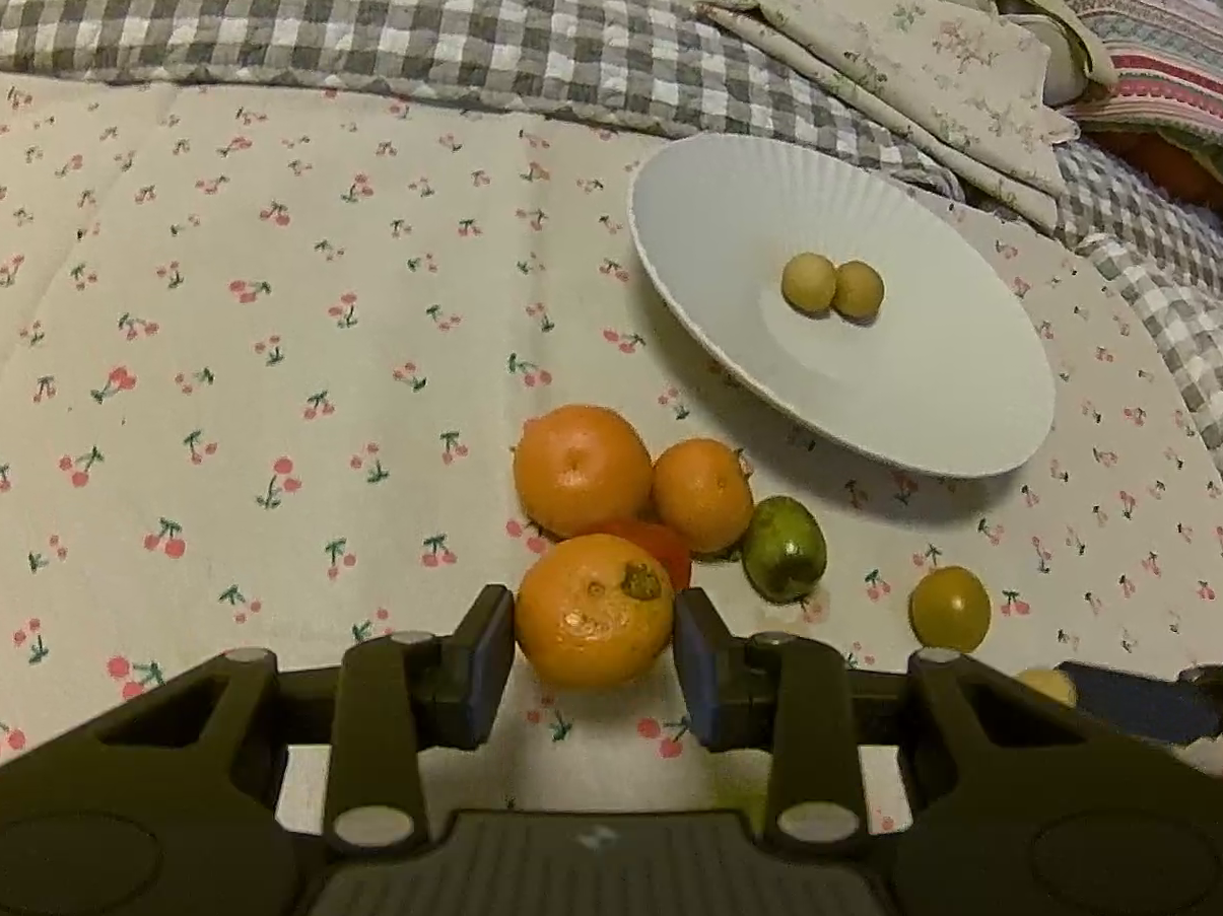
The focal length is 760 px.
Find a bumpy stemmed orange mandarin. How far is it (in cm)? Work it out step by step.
Location: (596, 609)
Edges: (596, 534), (596, 688)
Size in the image = 688 - 534 = 154 px
Actual size: about 3.1 cm
Depth = focal length * actual size / size in the image = 760 * 3.1 / 154 = 15.3 cm
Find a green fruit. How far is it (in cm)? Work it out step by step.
Location: (783, 562)
Edges: (765, 600), (803, 505)
Size in the image = sqrt((803 - 765)^2 + (600 - 505)^2) = 102 px
Actual size: about 3.3 cm
Depth = focal length * actual size / size in the image = 760 * 3.3 / 102 = 24.6 cm
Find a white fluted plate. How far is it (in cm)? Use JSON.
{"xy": [707, 220], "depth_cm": 33.7}
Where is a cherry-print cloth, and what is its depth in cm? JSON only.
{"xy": [96, 375], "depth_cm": 22.7}
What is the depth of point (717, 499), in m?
0.23
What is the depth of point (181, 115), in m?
0.33
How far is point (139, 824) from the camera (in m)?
0.05
